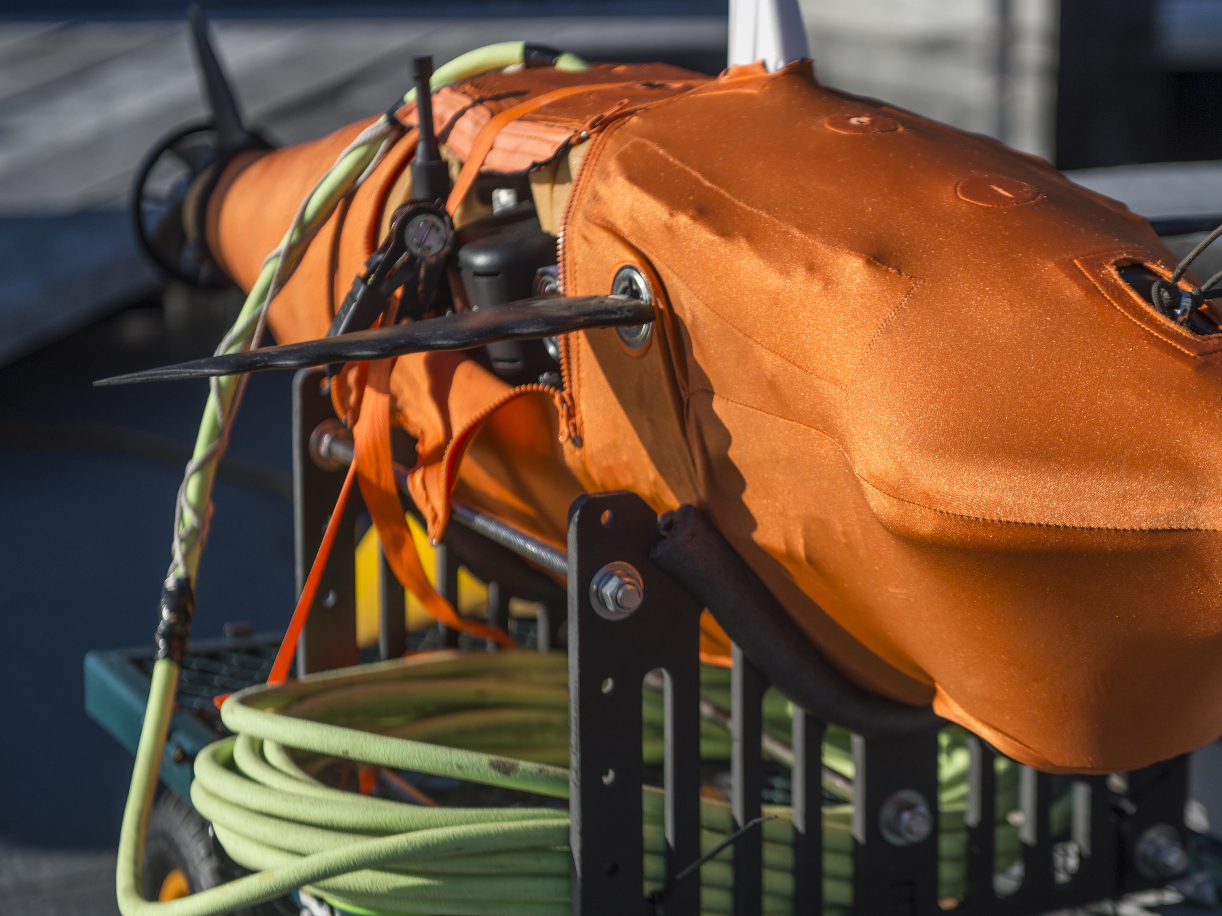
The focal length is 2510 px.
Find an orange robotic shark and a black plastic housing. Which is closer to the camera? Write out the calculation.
Orange robotic shark: at (855, 383), depth: about 134.3 cm
Black plastic housing: at (507, 281), depth: about 152.8 cm
Depths: 134.3 < 152.8
Closer to the camera: orange robotic shark
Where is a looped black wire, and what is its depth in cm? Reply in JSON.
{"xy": [1209, 288], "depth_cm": 133.9}
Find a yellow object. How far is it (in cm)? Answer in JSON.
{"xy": [416, 610], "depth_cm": 207.6}
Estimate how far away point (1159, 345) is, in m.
1.31
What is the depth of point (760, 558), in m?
1.46
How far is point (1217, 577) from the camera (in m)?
1.29
